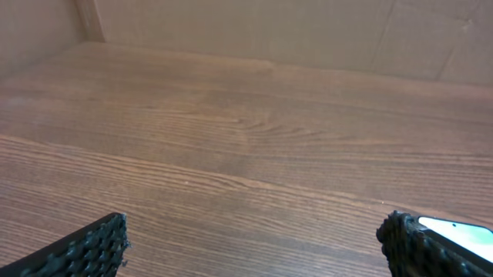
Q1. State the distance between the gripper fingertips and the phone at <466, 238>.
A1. 27.9cm

